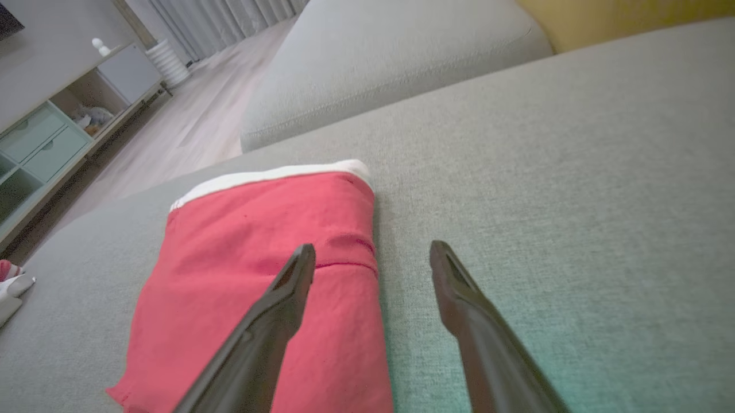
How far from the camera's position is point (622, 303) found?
0.120 m

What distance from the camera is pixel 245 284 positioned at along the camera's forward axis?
146mm

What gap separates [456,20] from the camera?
0.450m

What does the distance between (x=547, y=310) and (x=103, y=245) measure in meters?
0.443

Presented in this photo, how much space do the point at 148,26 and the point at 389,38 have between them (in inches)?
145.47

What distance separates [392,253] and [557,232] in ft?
0.292

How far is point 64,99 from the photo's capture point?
196.7 centimetres

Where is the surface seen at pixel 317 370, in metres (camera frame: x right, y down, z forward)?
(-0.021, 0.058, 0.116)

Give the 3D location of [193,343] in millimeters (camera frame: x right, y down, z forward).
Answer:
(-87, 57, 139)

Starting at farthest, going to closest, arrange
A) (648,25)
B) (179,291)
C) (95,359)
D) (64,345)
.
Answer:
(648,25) > (64,345) > (95,359) > (179,291)

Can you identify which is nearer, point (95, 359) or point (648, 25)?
point (95, 359)

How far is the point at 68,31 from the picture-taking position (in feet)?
6.824

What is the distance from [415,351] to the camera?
0.135m

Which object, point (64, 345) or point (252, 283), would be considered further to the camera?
point (64, 345)

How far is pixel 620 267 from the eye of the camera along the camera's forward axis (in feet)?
0.420

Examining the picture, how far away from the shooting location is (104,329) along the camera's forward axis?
0.738ft

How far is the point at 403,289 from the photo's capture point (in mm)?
156

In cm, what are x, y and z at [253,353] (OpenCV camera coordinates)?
(-2.7, 2.9, 6.7)

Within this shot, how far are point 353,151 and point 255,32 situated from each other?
3.785 metres

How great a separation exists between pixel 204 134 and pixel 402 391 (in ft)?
6.154

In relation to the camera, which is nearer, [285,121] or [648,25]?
[648,25]

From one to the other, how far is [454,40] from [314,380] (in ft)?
1.599

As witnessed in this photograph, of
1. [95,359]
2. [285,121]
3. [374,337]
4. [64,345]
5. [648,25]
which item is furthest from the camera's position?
[285,121]
